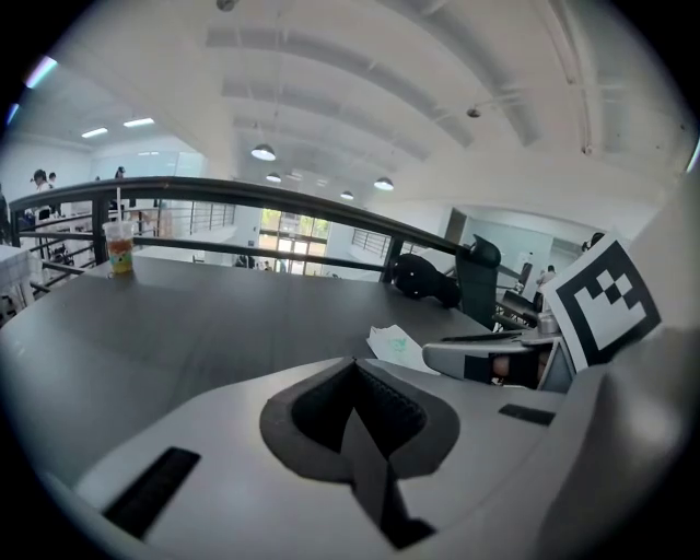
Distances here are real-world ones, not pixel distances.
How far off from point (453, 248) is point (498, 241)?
526.0 centimetres

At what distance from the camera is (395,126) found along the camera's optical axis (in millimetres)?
3276

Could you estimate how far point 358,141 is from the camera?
413.0 centimetres

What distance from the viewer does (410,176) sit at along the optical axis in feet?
15.961

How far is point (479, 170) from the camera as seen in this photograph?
2964mm

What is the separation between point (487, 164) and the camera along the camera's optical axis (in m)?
2.783

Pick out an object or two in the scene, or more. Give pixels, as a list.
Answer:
- drink cup [117, 246]

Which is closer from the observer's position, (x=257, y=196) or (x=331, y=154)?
(x=257, y=196)

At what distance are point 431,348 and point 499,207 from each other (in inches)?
170.37

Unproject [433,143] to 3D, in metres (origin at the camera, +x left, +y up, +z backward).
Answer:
(-2.192, 3.673, -3.518)

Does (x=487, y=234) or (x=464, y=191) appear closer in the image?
(x=464, y=191)

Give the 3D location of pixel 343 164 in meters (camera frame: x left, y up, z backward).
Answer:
(0.336, 4.206, -5.415)

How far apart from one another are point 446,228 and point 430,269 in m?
4.740

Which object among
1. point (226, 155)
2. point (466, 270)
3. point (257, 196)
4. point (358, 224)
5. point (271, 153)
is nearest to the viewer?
point (257, 196)

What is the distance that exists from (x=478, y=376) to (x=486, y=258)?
1182 mm

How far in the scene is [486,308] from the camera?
2.963ft

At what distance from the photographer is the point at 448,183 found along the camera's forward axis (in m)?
3.748

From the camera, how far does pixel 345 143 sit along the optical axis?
4301mm
